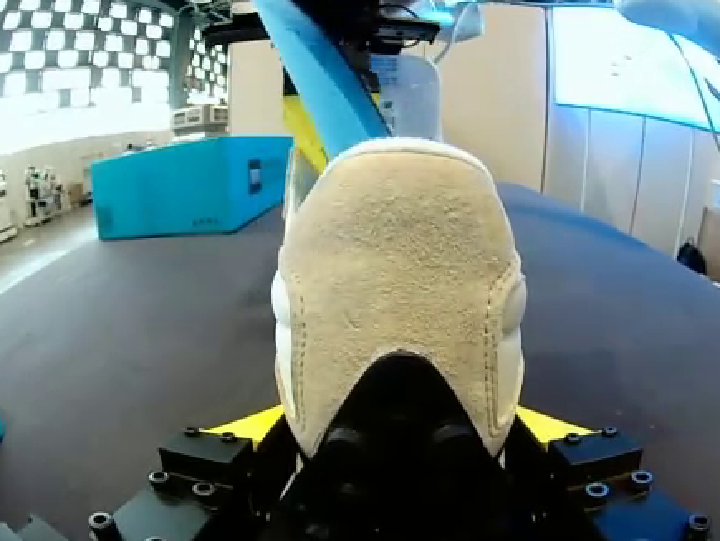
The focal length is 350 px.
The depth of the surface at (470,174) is 7 centimeters.
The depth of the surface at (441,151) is 8 centimeters.
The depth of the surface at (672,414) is 12 centimeters.
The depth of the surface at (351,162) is 8 centimeters.
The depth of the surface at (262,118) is 252 centimeters.
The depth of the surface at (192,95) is 538 centimeters.
